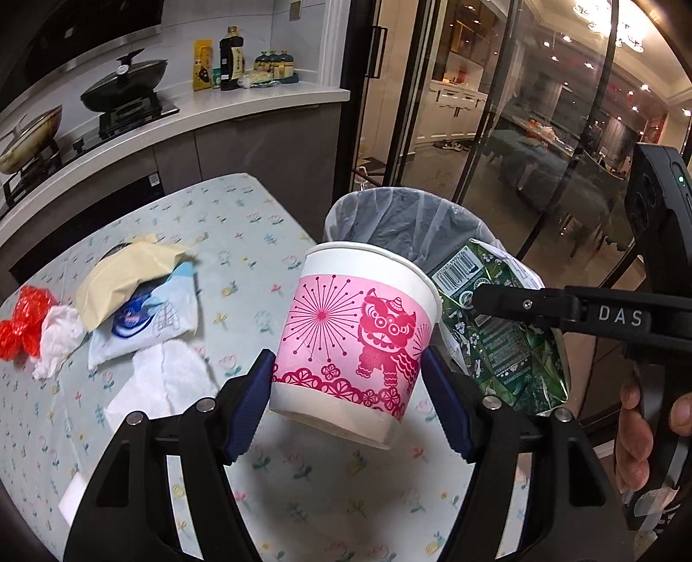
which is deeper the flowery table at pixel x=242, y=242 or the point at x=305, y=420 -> the flowery table at pixel x=242, y=242
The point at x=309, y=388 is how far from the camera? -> approx. 9.5 centimeters
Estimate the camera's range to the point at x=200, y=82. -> approx. 74.6 centimeters
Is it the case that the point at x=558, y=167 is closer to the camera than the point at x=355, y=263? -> no
